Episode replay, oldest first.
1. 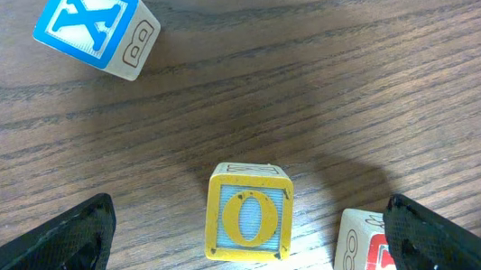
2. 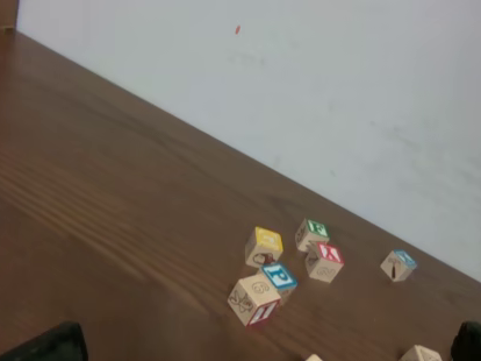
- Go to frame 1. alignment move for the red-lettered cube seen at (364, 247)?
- 4.5 cm to the right, then 2.3 cm down
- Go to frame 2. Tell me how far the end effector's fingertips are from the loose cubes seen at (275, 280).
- Roughly 25.4 cm
